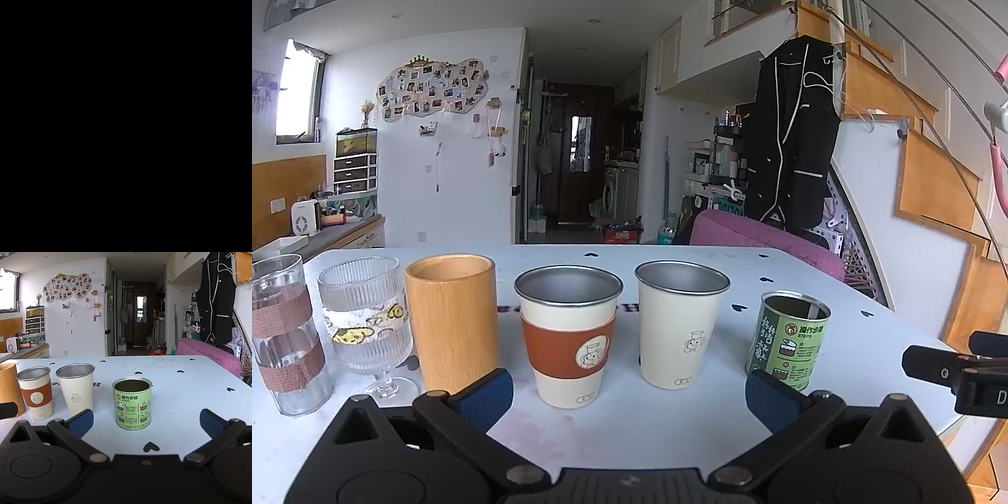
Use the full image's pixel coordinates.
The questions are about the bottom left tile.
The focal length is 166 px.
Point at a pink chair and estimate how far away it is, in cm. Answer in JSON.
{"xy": [209, 354], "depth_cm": 90.4}
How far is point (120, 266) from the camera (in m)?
2.857
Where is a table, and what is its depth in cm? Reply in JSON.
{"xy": [189, 384], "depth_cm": 52.1}
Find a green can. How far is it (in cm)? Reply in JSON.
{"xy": [133, 403], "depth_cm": 28.5}
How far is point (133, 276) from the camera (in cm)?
367.8
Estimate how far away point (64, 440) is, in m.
0.064
